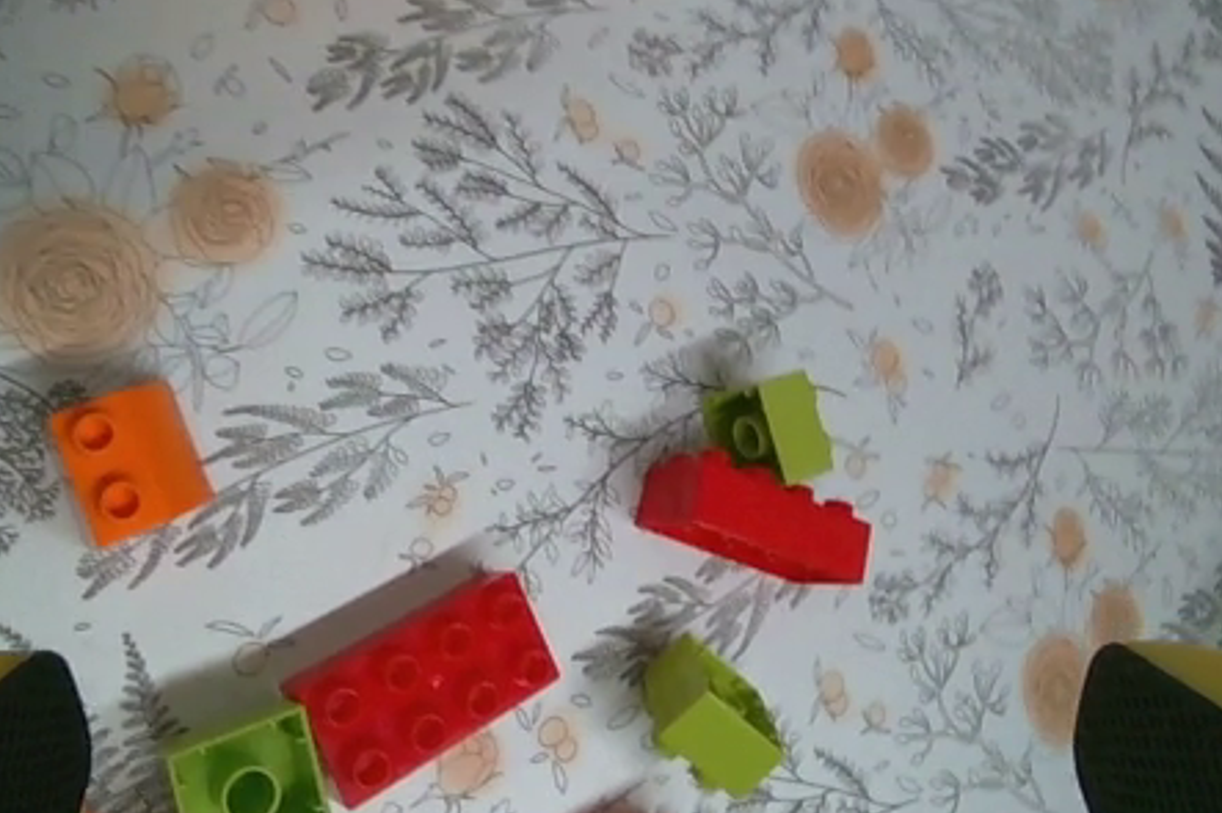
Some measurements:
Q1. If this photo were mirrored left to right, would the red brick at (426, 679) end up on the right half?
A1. yes

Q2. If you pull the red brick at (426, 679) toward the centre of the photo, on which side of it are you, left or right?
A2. right

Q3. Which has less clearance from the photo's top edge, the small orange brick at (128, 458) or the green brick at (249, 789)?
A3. the small orange brick

